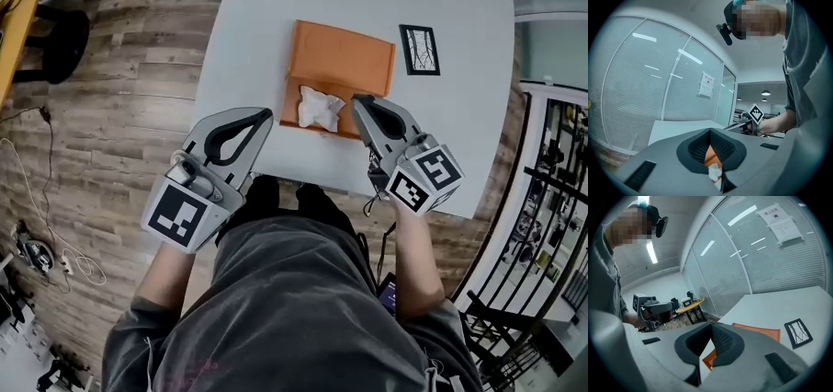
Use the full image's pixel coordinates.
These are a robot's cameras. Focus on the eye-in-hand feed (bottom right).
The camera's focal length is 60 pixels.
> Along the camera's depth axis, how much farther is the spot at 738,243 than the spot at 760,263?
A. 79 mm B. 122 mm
A. 79 mm
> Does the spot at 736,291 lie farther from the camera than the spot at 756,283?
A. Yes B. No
A. Yes
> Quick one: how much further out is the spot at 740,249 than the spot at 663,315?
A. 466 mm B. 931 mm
A. 466 mm
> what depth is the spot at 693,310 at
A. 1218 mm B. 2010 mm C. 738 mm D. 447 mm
B. 2010 mm
